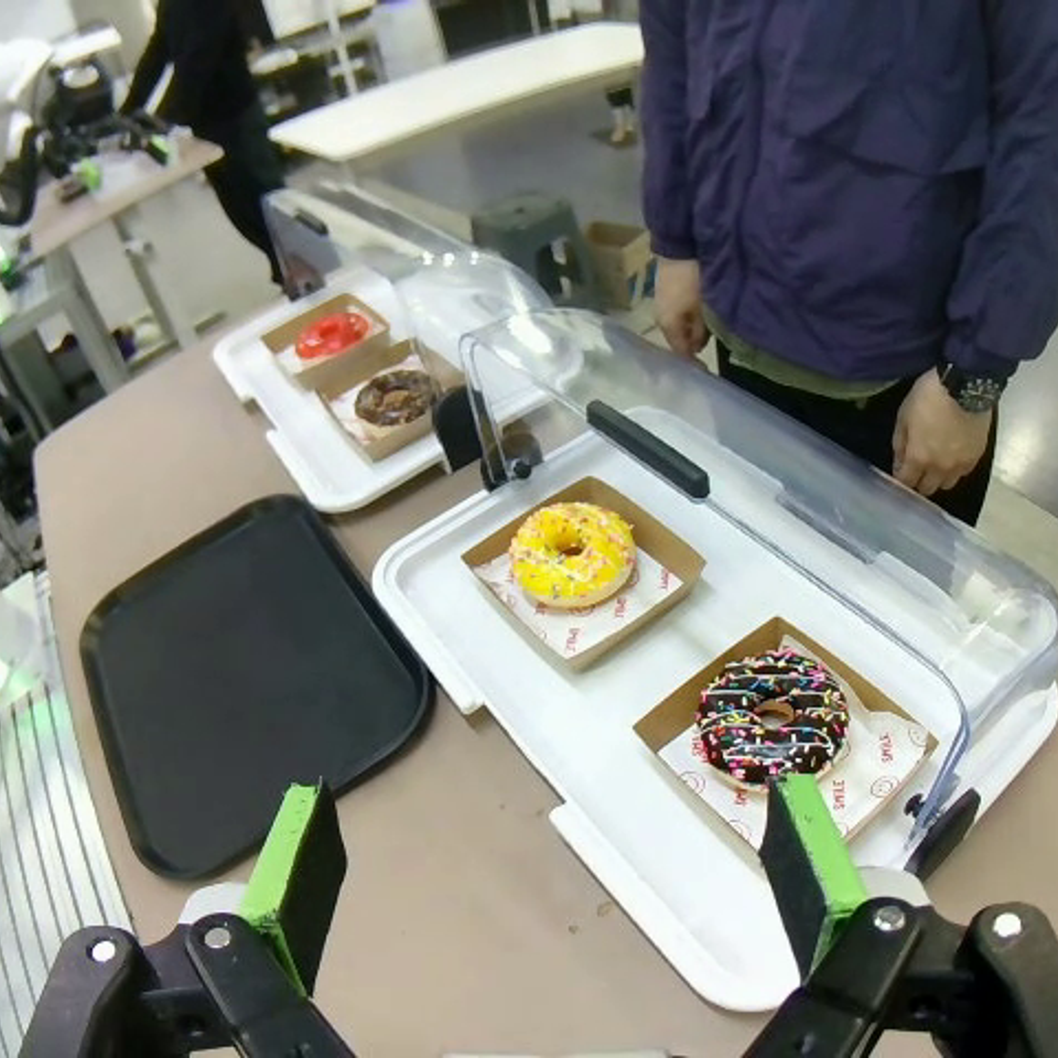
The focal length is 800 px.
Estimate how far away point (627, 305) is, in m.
2.330
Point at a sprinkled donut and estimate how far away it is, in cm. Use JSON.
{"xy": [770, 717], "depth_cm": 45.2}
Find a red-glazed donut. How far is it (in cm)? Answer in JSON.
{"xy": [333, 331], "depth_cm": 88.6}
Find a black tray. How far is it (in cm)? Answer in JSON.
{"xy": [245, 666], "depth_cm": 59.3}
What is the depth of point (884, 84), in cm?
45.0
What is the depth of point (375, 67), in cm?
328.4
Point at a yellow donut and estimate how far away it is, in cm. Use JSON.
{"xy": [574, 549], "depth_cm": 56.5}
